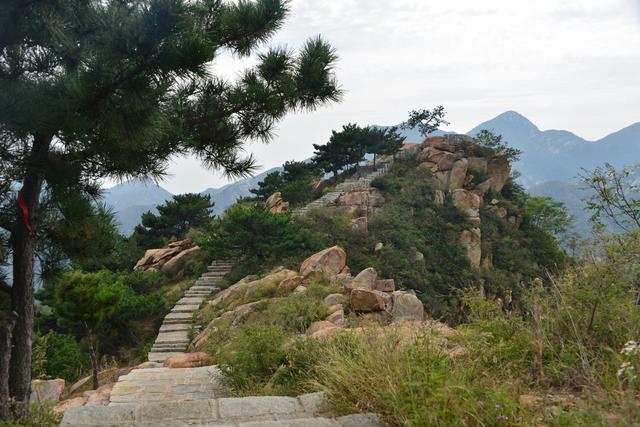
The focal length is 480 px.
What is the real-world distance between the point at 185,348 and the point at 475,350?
7.99 metres

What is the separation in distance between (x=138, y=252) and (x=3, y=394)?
1688 centimetres

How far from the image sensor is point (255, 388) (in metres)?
4.73

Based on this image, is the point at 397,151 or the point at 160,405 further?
the point at 397,151

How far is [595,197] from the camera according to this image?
4707mm

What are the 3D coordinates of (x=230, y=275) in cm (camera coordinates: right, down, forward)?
(-264, 183, 1420)

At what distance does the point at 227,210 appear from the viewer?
16953 mm

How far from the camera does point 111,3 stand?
3.77m

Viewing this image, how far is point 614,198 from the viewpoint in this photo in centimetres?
461

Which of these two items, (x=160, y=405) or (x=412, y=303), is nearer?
(x=160, y=405)

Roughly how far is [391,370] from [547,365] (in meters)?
1.11

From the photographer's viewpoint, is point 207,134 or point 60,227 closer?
point 60,227

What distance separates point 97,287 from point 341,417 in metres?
7.11

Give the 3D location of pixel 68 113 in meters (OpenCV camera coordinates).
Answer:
(-1.75, -0.70, 3.36)

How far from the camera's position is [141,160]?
4301 mm

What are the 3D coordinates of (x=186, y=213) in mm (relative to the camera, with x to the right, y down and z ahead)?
(-5985, 0, 21578)

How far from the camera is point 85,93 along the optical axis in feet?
10.9

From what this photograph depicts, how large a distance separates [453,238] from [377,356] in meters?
18.7

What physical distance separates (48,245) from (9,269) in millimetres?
385

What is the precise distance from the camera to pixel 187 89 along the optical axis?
201 inches

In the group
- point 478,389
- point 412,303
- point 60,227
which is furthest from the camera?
point 412,303

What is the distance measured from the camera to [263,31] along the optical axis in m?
5.47

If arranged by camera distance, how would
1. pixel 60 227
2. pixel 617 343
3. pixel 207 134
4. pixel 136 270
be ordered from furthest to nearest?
pixel 136 270 > pixel 207 134 > pixel 60 227 > pixel 617 343
